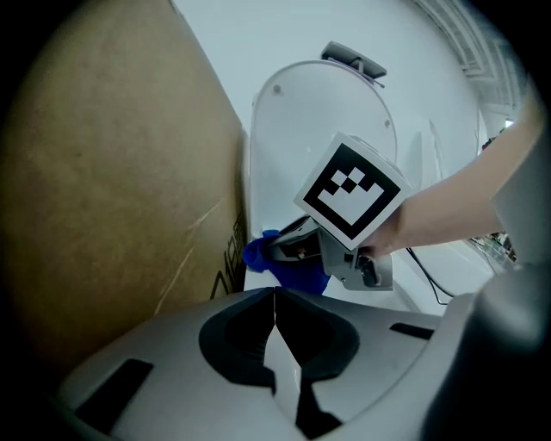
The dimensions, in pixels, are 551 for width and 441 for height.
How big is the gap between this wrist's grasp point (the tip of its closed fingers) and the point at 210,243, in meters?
0.08

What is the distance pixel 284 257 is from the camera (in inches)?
6.59

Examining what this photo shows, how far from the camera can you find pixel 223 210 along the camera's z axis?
0.561 ft

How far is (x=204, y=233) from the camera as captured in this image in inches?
4.31

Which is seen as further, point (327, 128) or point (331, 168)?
point (327, 128)

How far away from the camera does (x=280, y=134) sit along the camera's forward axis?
0.22 meters

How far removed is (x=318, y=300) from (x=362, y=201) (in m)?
0.07

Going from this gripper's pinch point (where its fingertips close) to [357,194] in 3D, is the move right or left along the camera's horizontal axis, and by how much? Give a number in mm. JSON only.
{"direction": "right", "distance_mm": 50}

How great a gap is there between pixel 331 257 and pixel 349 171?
0.255 ft

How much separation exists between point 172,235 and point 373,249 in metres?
0.16

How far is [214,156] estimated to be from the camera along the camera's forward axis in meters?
0.13

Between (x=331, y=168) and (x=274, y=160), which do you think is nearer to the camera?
(x=331, y=168)

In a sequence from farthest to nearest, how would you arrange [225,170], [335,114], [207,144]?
1. [335,114]
2. [225,170]
3. [207,144]

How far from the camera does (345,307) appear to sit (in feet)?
0.20

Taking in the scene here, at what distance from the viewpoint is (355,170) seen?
0.255 feet

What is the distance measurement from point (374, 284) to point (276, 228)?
0.22m

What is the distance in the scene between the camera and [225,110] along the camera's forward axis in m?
0.14

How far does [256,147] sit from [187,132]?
0.574 feet

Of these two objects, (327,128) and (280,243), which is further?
(327,128)

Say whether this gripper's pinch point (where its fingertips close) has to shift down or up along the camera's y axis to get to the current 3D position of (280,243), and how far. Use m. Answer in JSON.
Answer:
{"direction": "up", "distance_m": 0.026}

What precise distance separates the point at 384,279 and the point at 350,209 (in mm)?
106

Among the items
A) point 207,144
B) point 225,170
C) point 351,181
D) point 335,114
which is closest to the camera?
point 351,181

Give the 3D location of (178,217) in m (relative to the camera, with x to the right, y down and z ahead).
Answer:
(-0.059, -0.003, 0.070)

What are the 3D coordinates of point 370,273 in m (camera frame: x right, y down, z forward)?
(0.108, 0.058, 0.121)

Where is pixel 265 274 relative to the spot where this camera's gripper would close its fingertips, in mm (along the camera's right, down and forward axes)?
(-23, 32, 93)

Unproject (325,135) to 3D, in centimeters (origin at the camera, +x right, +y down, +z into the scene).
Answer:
(10.5, -17.8, 22.9)

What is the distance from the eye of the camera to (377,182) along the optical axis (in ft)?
0.23
